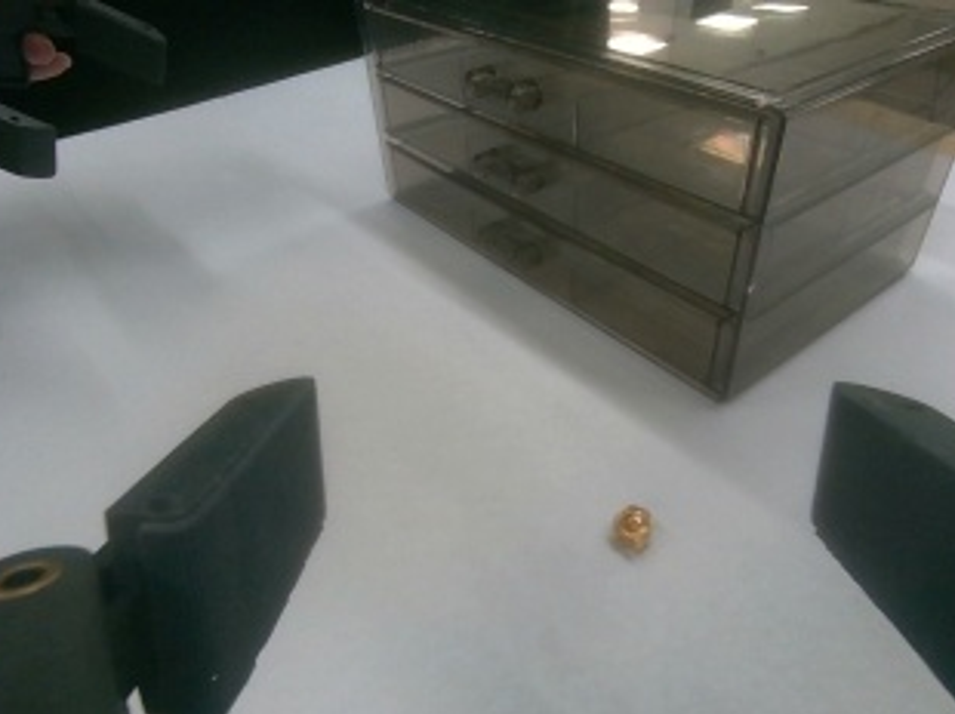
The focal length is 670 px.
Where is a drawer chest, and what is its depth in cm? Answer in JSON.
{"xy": [682, 152], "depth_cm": 20.6}
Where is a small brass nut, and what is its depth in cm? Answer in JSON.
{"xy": [633, 524], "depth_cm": 19.6}
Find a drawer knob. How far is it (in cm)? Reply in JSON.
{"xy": [519, 93], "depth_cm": 25.3}
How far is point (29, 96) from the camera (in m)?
0.521
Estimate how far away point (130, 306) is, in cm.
31.2
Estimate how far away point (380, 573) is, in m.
0.194
